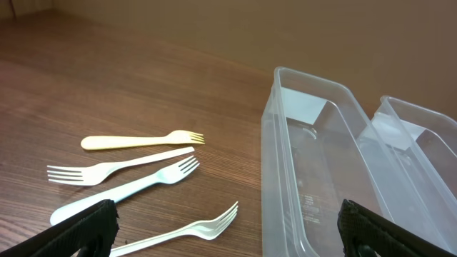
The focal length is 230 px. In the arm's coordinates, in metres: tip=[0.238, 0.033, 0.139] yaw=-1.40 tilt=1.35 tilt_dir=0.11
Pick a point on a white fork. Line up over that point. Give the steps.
White fork: at (176, 171)
Where the gripper would land: below the image
Offset right in the image ≈ -0.028 m
Offset up in the image ≈ 0.140 m
Image right, in the arm's axes = (cos(yaw), sin(yaw)) = (cos(-1.40), sin(-1.40)) = (0.170, -0.985)
Image up, in the arm's axes = (-sin(yaw), cos(yaw)) = (0.985, 0.170)
Move = offset right * image right + offset up * image up = -0.028 * (0.170, -0.985) + 0.140 * (0.985, 0.170) = (0.133, 0.051) m
New position = tip + move = (0.238, 0.033) + (0.133, 0.051) = (0.371, 0.084) m
Distance to move = sqrt(0.133^2 + 0.051^2) = 0.142 m
Already lined up (within 0.02 m)? 0.142 >= 0.02, so no
